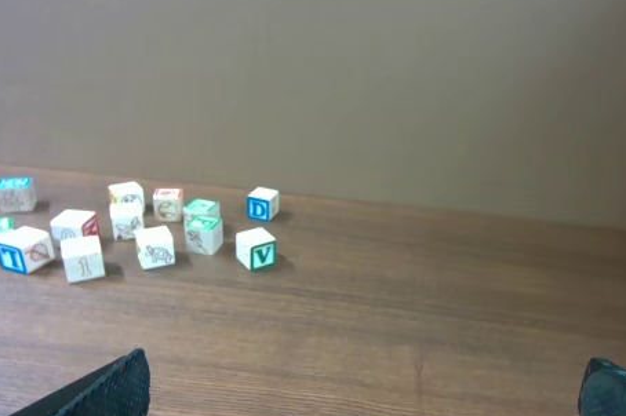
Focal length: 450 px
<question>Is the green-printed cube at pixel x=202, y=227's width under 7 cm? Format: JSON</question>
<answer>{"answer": true}</answer>
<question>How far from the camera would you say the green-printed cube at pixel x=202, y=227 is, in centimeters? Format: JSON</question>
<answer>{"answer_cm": 45.2}</answer>
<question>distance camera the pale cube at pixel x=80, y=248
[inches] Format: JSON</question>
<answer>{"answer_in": 15.7}</answer>
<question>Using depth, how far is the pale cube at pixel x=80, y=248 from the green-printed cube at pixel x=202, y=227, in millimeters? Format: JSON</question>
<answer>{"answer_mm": 106}</answer>
